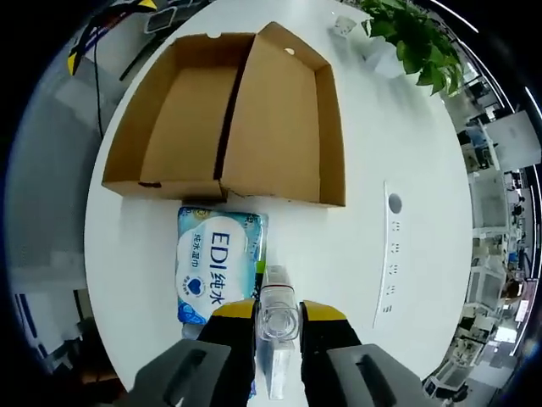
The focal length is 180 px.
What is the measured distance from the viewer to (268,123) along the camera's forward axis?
7.53 inches

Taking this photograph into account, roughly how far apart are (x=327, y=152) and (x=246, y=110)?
0.14 metres

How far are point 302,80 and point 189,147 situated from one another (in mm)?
224

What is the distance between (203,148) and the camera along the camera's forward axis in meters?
0.23

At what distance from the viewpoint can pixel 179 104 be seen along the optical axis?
0.749 ft

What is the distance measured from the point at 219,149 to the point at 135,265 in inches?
8.75

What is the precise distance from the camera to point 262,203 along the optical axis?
250 mm

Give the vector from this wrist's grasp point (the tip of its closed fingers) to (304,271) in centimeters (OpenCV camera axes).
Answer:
(2.5, 2.4, 12.6)

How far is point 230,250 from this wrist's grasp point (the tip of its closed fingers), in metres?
0.08

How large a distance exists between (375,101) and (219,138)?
1.232ft

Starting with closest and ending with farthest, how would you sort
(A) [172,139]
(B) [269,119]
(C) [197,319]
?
(C) [197,319], (B) [269,119], (A) [172,139]

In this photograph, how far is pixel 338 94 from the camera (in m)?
0.30

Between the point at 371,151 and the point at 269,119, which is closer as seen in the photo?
the point at 269,119

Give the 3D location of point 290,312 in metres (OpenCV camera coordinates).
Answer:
(0.007, 0.059, 0.100)

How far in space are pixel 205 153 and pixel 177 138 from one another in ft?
0.19

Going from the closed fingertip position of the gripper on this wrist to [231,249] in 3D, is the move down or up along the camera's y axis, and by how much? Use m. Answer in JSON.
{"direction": "up", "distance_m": 0.023}

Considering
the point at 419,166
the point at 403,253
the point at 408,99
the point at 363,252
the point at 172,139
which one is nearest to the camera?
the point at 172,139

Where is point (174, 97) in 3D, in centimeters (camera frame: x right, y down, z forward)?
(-19.1, -21.8, 22.6)

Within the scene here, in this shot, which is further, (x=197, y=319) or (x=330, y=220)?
(x=330, y=220)

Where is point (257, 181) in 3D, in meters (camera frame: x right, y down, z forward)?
(-0.023, -0.036, 0.178)

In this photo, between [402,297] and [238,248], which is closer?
[238,248]

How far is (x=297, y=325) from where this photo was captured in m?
0.10

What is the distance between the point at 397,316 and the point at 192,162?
0.49 meters

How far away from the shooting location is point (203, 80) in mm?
241

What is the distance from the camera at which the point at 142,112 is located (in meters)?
0.21

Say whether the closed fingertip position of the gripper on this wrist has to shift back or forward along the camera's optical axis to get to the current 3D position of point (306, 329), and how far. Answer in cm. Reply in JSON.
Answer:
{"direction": "back", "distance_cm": 5.3}

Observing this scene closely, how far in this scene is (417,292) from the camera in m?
0.31
